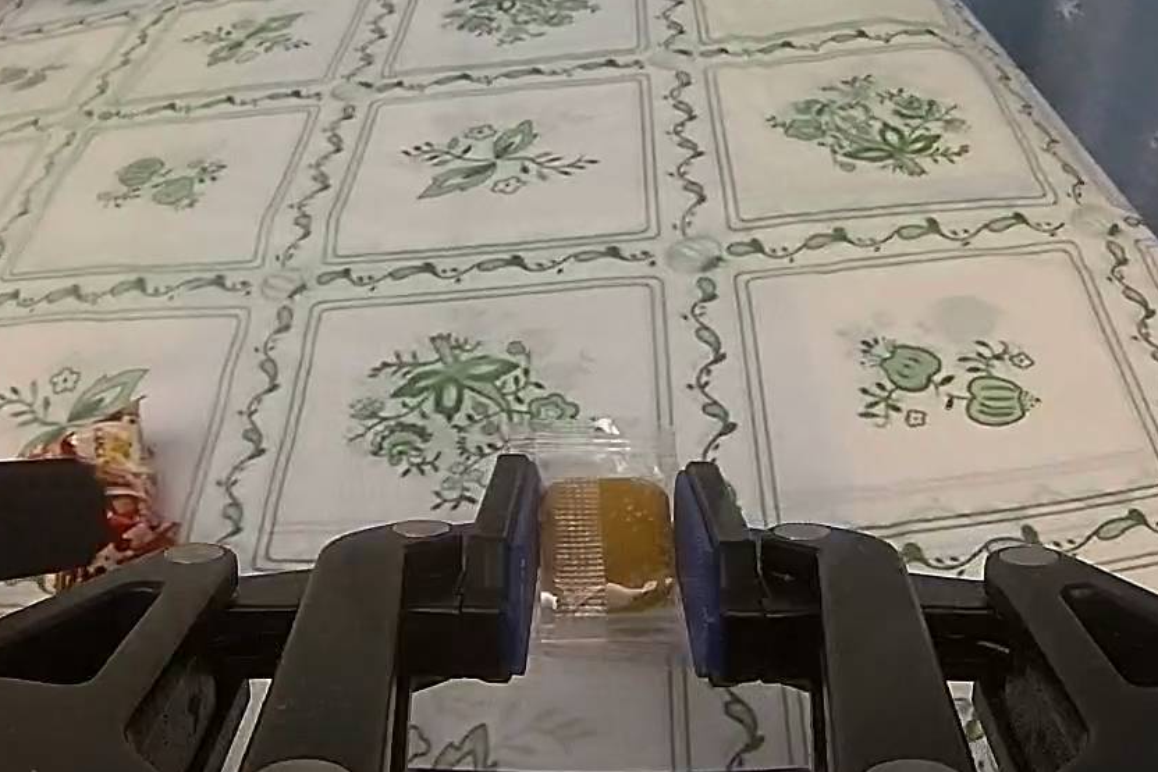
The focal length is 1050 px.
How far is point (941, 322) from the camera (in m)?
0.22
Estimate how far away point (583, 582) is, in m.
0.13
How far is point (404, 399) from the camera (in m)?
0.22
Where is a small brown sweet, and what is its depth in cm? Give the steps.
Position in the image: (604, 533)
Endpoints: (607, 477), (607, 612)
Apparent size = 612 − 477 = 135 px
Actual size ≈ 1.8 cm
Distance from the camera = focal length × actual size / apparent size = 1050 × 1.8 / 135 = 14.0 cm
